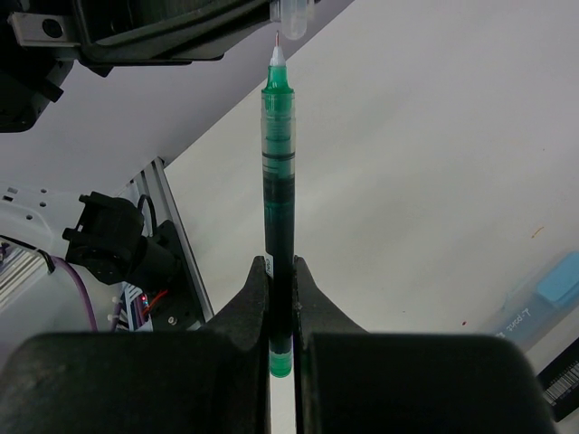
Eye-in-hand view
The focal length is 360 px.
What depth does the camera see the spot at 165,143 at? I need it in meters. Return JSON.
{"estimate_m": 0.712}
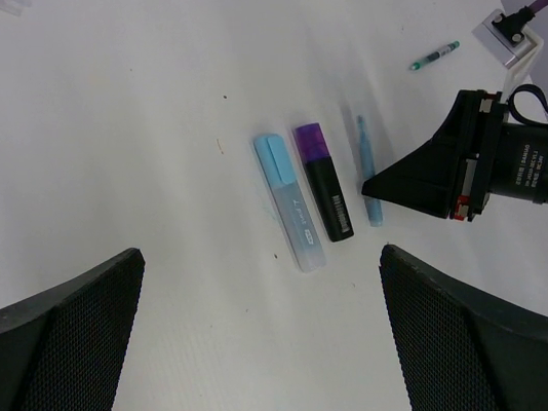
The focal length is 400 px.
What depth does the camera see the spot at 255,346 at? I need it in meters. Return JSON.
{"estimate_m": 0.295}
